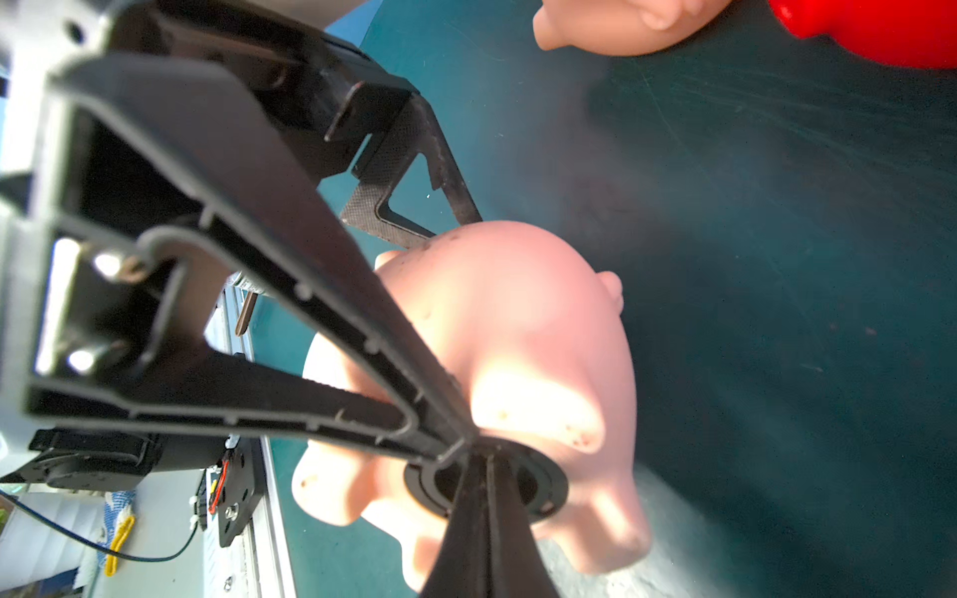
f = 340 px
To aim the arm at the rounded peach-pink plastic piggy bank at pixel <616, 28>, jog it 7 centimetres right and 12 centimetres up.
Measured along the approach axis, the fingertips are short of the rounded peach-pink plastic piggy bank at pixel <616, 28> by 14 centimetres.
